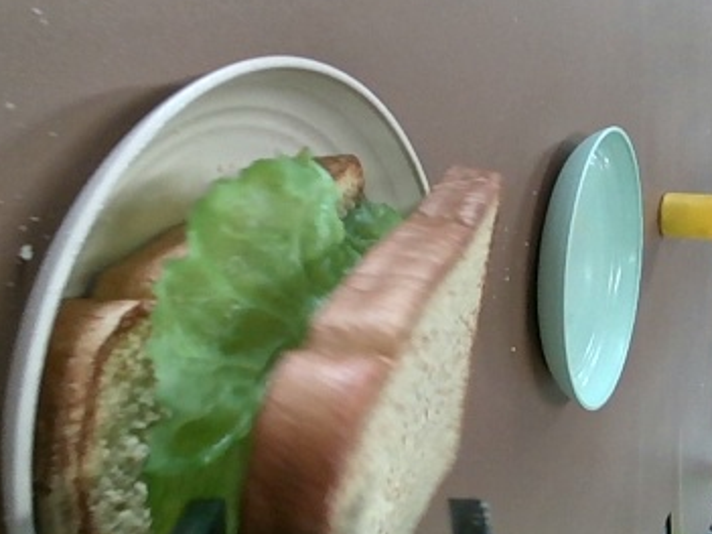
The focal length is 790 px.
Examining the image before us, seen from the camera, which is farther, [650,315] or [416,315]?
[650,315]

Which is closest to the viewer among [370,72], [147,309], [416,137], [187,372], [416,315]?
[416,315]

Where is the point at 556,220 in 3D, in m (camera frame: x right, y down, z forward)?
(0.127, -0.030, 0.492)

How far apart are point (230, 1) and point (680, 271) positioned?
2.840ft

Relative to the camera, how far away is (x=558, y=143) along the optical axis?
0.527 metres

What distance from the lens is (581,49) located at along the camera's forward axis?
0.551 meters

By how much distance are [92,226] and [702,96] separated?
999 mm

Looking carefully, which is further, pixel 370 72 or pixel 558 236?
pixel 558 236

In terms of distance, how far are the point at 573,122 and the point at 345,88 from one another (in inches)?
13.07

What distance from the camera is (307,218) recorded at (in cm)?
19.1

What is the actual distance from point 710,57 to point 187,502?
109.7 centimetres

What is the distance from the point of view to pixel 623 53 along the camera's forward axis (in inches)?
25.85

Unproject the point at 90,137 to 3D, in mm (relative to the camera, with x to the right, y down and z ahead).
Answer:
(-69, -34, 206)

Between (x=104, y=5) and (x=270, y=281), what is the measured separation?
8.8cm

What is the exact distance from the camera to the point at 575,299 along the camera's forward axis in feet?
1.862

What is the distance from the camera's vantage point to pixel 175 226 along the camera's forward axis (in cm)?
21.8

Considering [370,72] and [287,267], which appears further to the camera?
[370,72]

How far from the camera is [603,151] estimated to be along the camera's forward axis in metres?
0.558

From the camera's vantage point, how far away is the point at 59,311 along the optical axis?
0.186 m

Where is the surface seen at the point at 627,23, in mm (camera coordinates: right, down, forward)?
(233, -209, 656)

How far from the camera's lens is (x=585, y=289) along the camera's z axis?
584mm

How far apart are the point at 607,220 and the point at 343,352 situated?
0.509m

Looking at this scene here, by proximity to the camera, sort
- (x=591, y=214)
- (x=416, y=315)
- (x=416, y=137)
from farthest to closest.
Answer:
(x=591, y=214) > (x=416, y=137) > (x=416, y=315)
